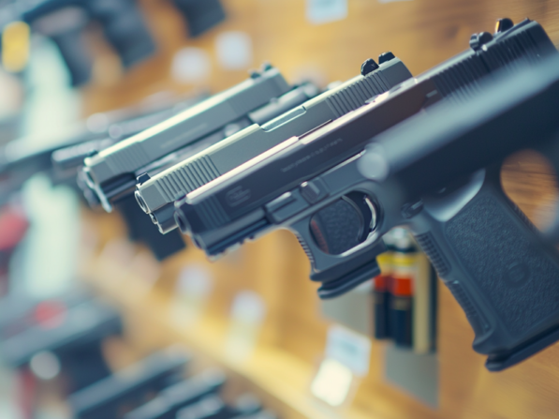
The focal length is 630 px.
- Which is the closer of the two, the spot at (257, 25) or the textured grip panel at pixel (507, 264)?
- The textured grip panel at pixel (507, 264).
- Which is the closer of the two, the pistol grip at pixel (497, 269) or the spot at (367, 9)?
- The pistol grip at pixel (497, 269).
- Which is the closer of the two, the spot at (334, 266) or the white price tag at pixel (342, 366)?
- The spot at (334, 266).
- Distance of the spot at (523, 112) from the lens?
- Its depth is about 259 millimetres.
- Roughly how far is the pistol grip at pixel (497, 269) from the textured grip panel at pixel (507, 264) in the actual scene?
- 5 millimetres or so.
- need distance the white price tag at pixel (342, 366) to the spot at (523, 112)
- Just about 331 millimetres.
